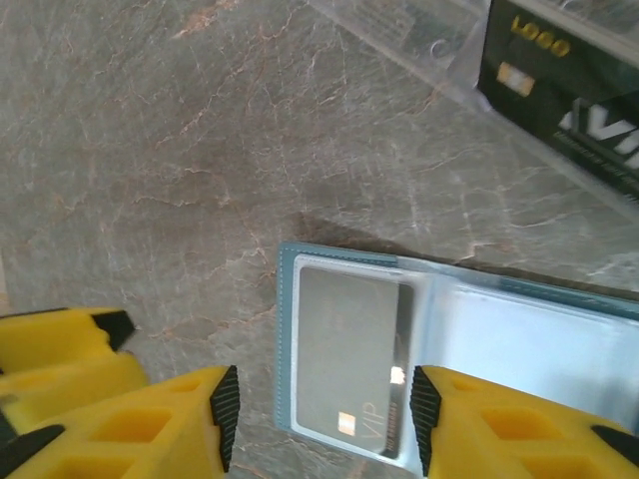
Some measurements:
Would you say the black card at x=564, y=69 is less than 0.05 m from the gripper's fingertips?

no

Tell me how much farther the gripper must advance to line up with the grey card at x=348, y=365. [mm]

approx. 70 mm

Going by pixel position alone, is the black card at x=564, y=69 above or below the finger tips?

above

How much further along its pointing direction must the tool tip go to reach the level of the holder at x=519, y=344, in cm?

approx. 4 cm

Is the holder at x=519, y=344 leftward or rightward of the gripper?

right

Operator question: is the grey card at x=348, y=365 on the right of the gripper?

yes

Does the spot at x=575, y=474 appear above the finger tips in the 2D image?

no

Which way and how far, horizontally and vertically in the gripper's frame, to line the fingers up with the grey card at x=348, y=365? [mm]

right: 12 mm, down: 63 mm

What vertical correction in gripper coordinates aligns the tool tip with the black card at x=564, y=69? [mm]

up: 68 mm

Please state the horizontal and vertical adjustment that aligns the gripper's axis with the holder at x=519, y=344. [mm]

right: 72 mm, down: 26 mm

